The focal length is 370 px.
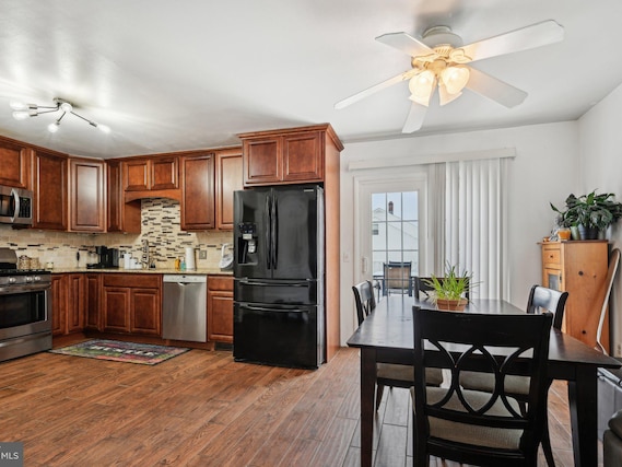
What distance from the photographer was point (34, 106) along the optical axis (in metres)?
3.00

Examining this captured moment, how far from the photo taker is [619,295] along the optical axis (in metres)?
3.12

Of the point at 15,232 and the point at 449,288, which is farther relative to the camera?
the point at 15,232

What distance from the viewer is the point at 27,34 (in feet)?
6.83

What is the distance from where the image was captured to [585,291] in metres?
3.16

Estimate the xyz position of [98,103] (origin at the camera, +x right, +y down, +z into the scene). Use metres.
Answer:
(-1.80, -1.10, 3.10)

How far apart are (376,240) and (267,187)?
1417 mm

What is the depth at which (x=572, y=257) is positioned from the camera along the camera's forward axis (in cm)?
320

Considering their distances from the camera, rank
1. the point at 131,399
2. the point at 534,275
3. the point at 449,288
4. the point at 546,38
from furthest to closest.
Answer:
the point at 534,275 > the point at 131,399 > the point at 449,288 > the point at 546,38

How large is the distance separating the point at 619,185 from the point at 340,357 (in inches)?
113

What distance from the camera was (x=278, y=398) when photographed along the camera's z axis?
2840 mm

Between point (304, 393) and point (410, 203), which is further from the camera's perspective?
point (410, 203)

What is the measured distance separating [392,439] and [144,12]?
108 inches

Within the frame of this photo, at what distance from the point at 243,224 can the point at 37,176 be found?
8.74 ft

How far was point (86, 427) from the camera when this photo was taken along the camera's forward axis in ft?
7.60

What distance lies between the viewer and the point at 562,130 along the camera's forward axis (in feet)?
12.4

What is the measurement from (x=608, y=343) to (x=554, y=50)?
2.41 meters

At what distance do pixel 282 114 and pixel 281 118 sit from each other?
0.38 ft

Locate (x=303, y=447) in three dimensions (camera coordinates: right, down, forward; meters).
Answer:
(-0.05, 1.23, 2.14)

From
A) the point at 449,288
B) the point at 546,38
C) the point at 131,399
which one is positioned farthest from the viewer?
the point at 131,399

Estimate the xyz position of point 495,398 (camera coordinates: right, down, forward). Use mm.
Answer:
(670, 600, 1384)

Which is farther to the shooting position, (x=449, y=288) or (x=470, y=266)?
(x=470, y=266)

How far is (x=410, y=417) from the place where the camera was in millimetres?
2503
